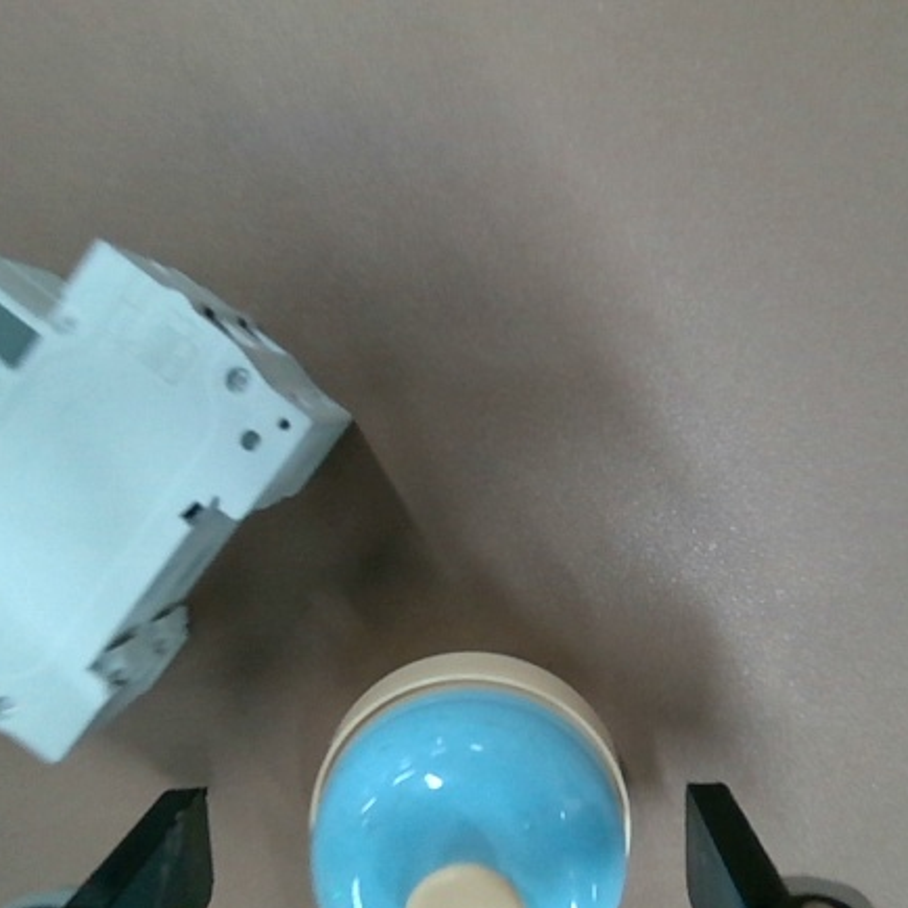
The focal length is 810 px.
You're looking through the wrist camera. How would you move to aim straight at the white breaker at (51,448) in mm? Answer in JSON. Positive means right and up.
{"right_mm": -60, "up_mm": 73}
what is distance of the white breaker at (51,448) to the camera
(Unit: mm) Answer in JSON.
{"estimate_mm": 126}
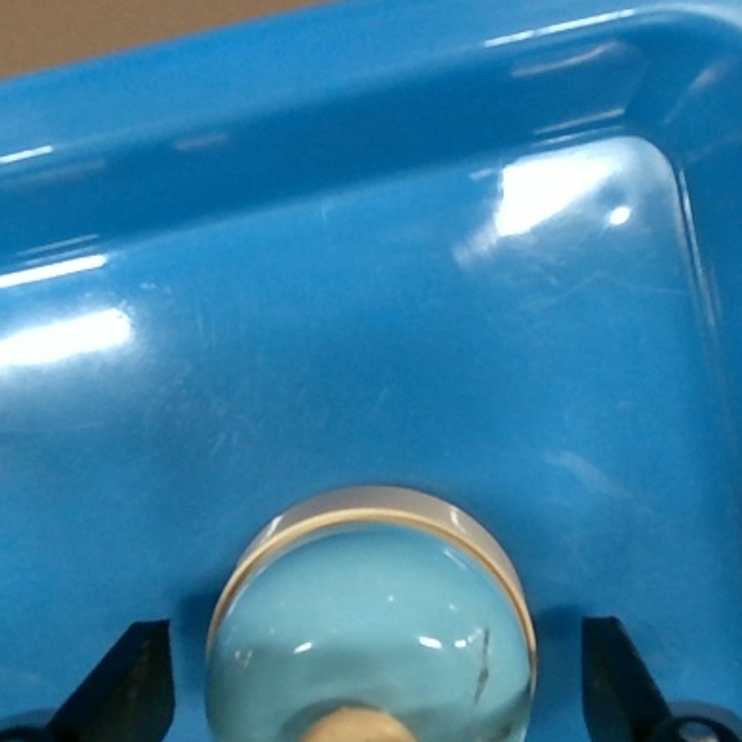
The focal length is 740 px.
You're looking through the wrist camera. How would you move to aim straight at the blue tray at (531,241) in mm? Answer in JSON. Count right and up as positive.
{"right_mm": 32, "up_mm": 86}
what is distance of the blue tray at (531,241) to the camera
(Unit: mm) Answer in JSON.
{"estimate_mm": 145}
